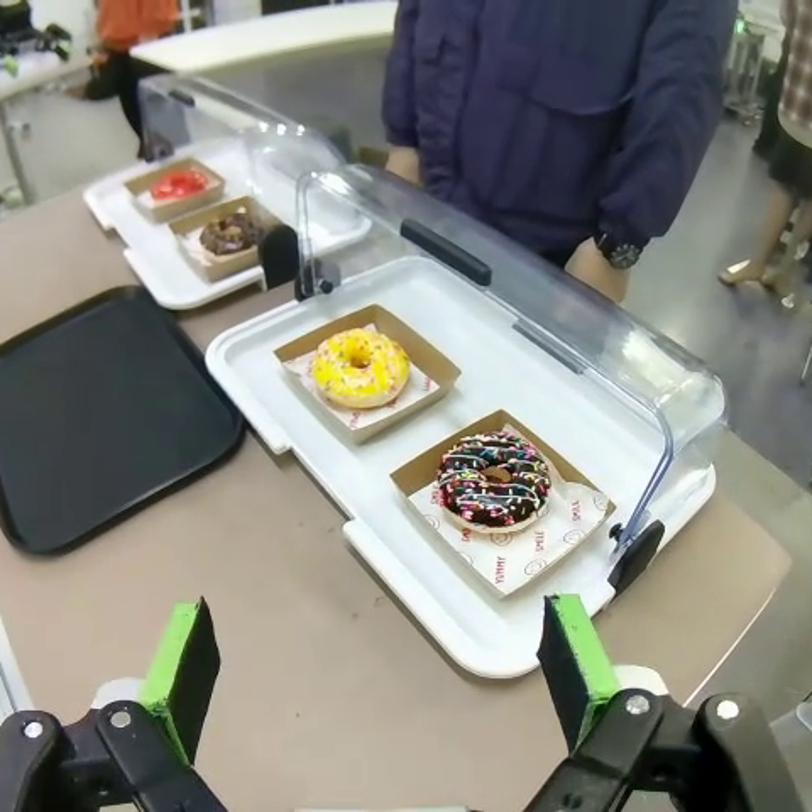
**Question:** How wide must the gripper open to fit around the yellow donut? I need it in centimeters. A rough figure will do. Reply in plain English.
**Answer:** Around 9 cm across.

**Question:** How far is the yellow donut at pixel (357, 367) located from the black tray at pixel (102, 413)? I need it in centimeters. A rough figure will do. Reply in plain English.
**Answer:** Estimated: 27 cm.

